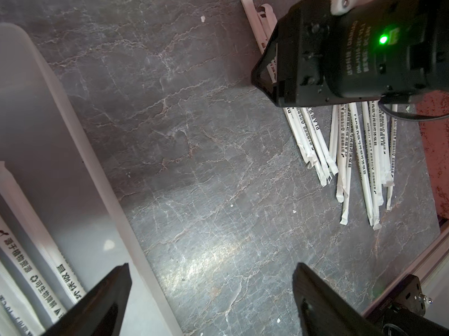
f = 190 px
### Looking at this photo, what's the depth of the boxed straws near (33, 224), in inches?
5.2 in.

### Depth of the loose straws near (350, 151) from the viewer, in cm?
31.7 cm.

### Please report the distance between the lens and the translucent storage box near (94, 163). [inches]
6.1 in.

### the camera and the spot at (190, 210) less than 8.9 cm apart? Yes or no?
No.

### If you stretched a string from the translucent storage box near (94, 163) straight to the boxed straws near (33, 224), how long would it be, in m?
0.060 m.

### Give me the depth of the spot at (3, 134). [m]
0.128 m.

